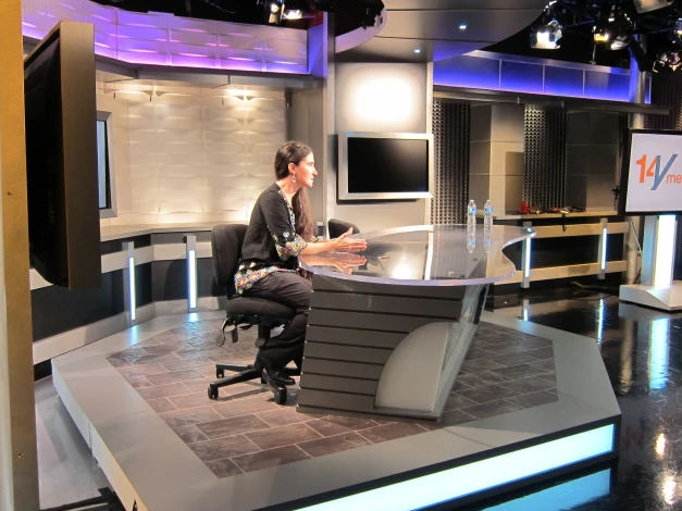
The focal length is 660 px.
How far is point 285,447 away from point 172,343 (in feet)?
7.08

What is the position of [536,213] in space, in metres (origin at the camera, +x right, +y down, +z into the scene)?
(2.30, -0.49, 7.70)

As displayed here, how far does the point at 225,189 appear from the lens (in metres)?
6.65

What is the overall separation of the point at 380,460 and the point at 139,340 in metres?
2.69

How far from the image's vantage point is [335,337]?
3.24m

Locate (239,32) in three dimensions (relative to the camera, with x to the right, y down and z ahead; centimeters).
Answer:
(-95, -211, 629)

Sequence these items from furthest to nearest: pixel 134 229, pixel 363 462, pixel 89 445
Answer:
pixel 134 229
pixel 89 445
pixel 363 462

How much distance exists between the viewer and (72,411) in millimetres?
3663

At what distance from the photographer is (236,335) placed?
372cm

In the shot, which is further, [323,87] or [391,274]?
[323,87]

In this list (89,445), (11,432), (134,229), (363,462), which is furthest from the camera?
(134,229)

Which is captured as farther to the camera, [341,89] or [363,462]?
[341,89]

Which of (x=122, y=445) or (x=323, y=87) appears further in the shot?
(x=323, y=87)

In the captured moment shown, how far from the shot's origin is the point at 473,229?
15.4 ft

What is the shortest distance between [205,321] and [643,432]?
3.44m

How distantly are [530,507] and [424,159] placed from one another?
4.34 metres

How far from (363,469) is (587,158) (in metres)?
6.69

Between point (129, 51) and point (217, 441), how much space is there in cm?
408

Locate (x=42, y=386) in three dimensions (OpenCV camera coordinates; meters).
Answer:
(-1.91, 0.84, 4.34)

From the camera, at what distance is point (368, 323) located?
3163 millimetres

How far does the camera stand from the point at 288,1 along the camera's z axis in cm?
596

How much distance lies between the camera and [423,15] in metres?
4.64

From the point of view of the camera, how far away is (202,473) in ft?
8.70
